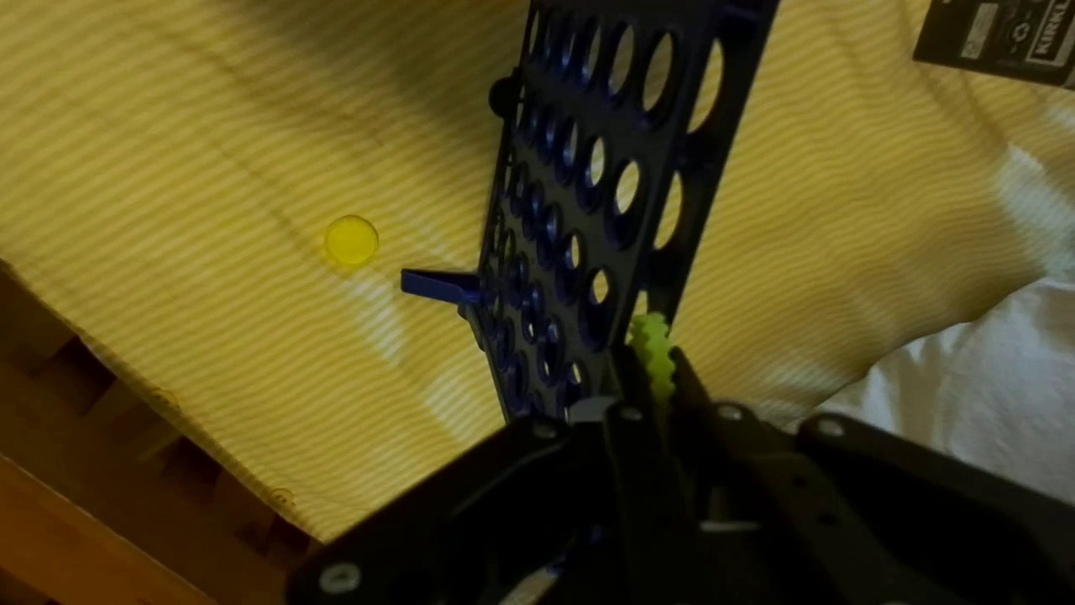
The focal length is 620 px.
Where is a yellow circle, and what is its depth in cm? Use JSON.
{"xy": [353, 234], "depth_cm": 38.6}
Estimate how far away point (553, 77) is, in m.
0.259
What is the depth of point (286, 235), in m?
0.380
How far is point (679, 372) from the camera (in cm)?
14.8
